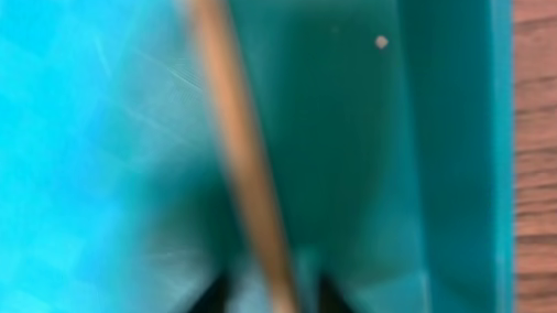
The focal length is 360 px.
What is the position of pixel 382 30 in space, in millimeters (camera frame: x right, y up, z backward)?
(22, 27, -76)

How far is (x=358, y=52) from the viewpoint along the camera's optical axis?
7.8cm

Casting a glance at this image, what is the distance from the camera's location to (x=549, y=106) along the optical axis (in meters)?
0.085

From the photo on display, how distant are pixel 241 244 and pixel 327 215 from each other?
0.077 feet

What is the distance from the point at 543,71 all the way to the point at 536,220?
3.9 centimetres

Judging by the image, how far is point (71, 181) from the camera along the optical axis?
0.087 m

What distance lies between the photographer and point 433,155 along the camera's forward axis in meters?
0.082

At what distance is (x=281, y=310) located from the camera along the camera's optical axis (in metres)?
0.100

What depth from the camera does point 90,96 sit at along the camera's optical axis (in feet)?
0.265

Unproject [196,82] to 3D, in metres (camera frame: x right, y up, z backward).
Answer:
(-0.018, 0.017, -0.080)

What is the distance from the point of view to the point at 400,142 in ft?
0.275

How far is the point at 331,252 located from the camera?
93 mm

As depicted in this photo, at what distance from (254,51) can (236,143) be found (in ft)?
0.071

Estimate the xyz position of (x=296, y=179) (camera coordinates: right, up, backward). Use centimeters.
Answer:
(0.4, -0.6, -8.7)

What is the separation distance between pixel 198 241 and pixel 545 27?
95 millimetres

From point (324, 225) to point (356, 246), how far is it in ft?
0.034

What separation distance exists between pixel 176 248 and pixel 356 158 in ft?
0.170

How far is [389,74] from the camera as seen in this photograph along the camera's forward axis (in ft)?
0.259
